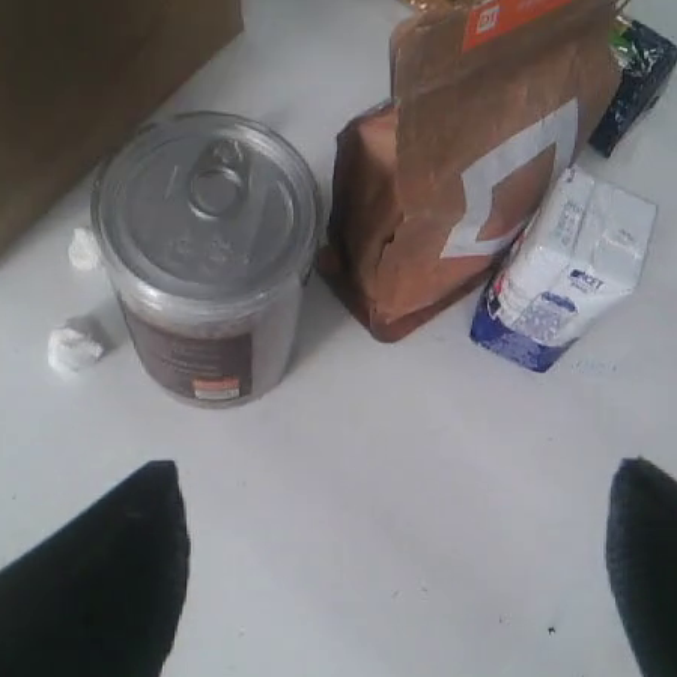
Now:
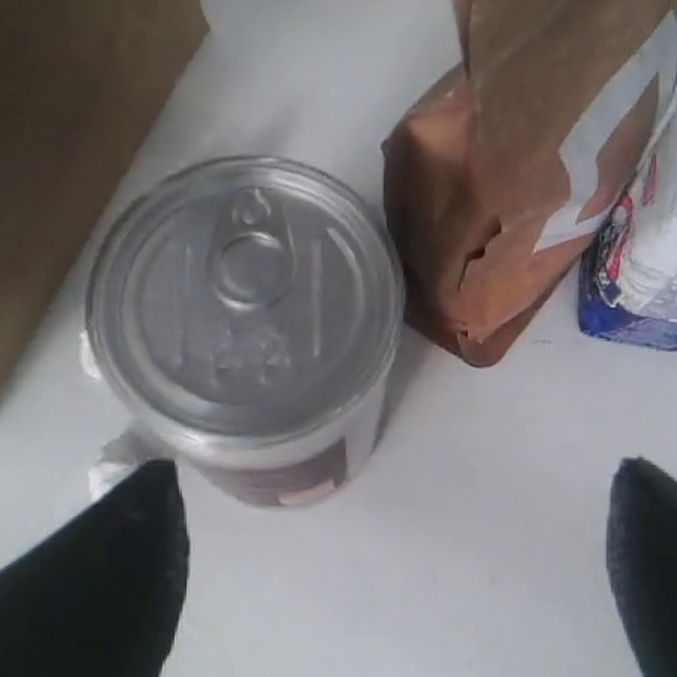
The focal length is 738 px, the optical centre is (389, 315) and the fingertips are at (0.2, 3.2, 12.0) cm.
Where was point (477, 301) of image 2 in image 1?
[389, 285]
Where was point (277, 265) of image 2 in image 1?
[236, 195]
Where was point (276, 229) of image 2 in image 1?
[242, 171]
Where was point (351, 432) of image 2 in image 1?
[259, 335]
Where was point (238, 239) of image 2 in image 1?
[213, 171]
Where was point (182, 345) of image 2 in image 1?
[154, 229]
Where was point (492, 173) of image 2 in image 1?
[402, 173]
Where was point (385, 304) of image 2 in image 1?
[305, 239]
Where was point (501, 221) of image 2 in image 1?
[404, 212]
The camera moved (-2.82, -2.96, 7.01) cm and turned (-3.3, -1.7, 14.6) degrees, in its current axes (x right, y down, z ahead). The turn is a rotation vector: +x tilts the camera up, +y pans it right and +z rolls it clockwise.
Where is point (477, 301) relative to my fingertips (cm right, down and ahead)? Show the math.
In image 1: (389, 285)
Lens distortion: small
With the camera's turn undone = (389, 285) rotated by (3.3, 1.7, -14.6) degrees = (398, 241)
Disparity in x = 398 - 477 = -79 px
Pixels from centre = 398 - 389 = 9 px
Depth = (focal length * move right - pixels from centre * move ahead) / disparity = (738 * (-2.82) - 9 * 7.01) / (-79) = (-2081.16 - 63.09) / (-79) = -2144.25 / (-79) = 27.1 cm
Right of the camera = (x - centre x) * depth / focal length = (477 - 389) * 27.1 / 738 = 3.2 cm
Down from the camera = (y - centre y) * depth / focal length = (301 - 315) * 27.1 / 738 = -0.5 cm
Offset = (right, down, depth) - fingertips = (3.2, -0.5, 27.1) - (0.2, 3.2, 12.0) = (3.0, -3.7, 15.1) cm
Between the fingers? no
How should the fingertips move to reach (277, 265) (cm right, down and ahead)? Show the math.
In image 1: (236, 195)
Lens distortion: small
With the camera's turn undone = (236, 195) rotated by (3.3, 1.7, -14.6) degrees = (226, 192)
Disparity in y = 192 - 265 = -73 px
Pixels from centre = 192 - 315 = -123 px
Depth = (focal length * move down - pixels from centre * move ahead) / disparity = (738 * (-2.96) - (-123) * 7.01) / (-73) = (-2184.48 - (-862.23)) / (-73) = -1322.25 / (-73) = 18.1 cm
Right of the camera = (x - centre x) * depth / focal length = (277 - 389) * 18.1 / 738 = -2.7 cm
Down from the camera = (y - centre y) * depth / focal length = (265 - 315) * 18.1 / 738 = -1.2 cm
Offset = (right, down, depth) - fingertips = (-2.7, -1.2, 18.1) - (0.2, 3.2, 12.0) = (-2.9, -4.4, 6.1) cm
Between the fingers? no
